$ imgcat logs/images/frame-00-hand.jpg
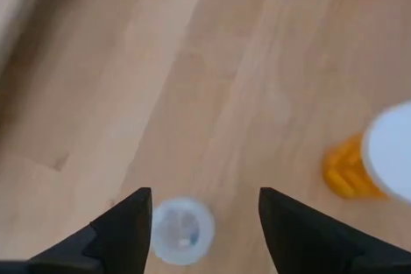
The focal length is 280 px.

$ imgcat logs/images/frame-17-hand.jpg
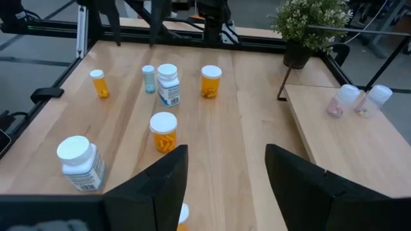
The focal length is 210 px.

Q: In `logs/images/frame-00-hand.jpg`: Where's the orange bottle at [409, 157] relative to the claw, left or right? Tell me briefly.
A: Easy: right.
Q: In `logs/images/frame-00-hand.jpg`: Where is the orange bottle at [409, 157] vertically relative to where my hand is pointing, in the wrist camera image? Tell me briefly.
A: 0.012 metres up.
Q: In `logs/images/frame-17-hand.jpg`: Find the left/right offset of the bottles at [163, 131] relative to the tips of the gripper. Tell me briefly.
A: Maybe 0.079 metres left.
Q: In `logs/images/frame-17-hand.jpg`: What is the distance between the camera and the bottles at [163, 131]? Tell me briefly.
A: It's about 0.328 metres away.
